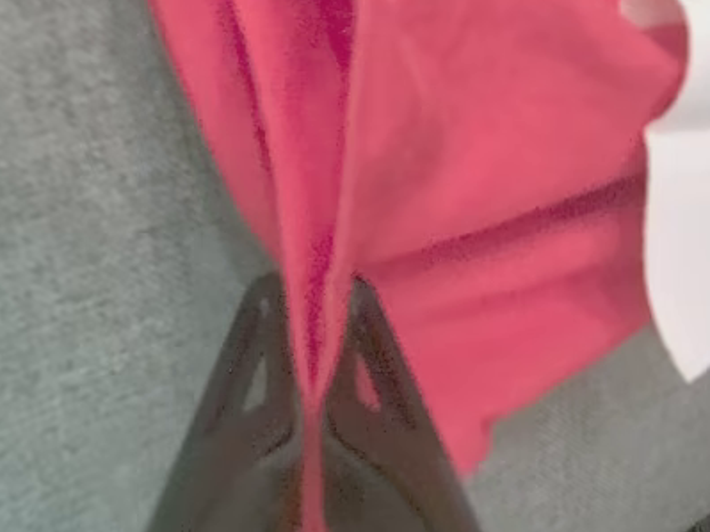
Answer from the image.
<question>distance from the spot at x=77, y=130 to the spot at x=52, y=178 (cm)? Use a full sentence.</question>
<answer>distance from the spot at x=77, y=130 to the spot at x=52, y=178 is roughly 0.7cm</answer>
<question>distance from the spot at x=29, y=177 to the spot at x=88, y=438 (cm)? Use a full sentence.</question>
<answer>distance from the spot at x=29, y=177 to the spot at x=88, y=438 is roughly 3.4cm</answer>
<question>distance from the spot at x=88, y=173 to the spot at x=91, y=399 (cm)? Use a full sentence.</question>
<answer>distance from the spot at x=88, y=173 to the spot at x=91, y=399 is roughly 2.8cm</answer>
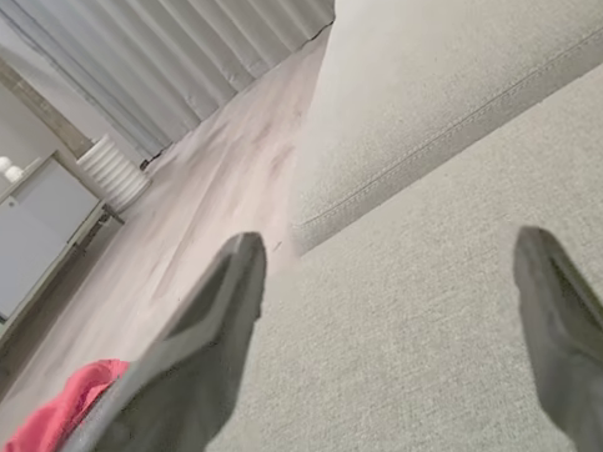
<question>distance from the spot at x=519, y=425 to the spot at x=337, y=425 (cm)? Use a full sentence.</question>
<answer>distance from the spot at x=519, y=425 to the spot at x=337, y=425 is roughly 9.4cm</answer>
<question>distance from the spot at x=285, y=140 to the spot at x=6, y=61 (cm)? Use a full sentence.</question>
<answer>distance from the spot at x=285, y=140 to the spot at x=6, y=61 is roughly 200.9cm</answer>
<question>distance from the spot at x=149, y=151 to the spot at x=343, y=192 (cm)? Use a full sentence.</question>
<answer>distance from the spot at x=149, y=151 to the spot at x=343, y=192 is roughly 382.4cm</answer>
